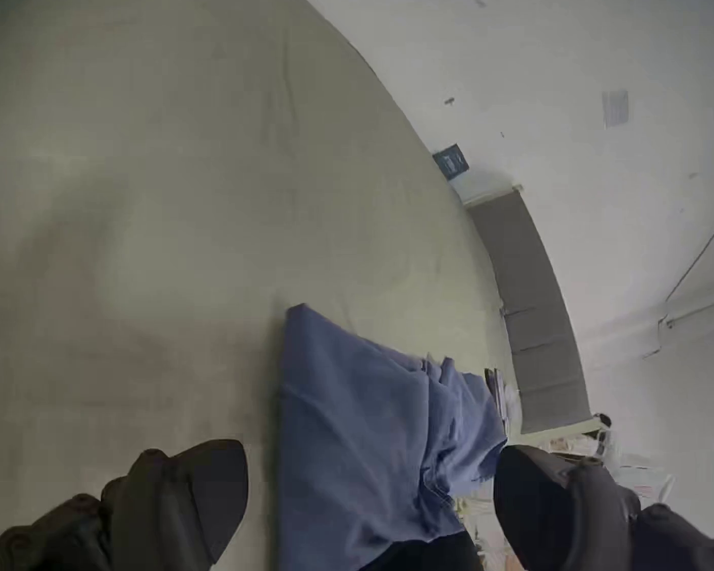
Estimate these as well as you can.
Q1. Can you tell me which is farther away, the point at x=416, y=265 or the point at x=490, y=194?
A1. point at x=490, y=194

Q2. What's the distance to the point at x=239, y=101 from the camera position? Measure in metres. Round it.
A2. 0.2

Q3. Give me the difference in range between the point at x=574, y=266 and the point at x=494, y=201, the first being farther. Measure in metres. Round it.
A3. 0.7

Q4. Which one is more distant from the lens: the point at x=443, y=90 or the point at x=613, y=221?
A4. point at x=613, y=221

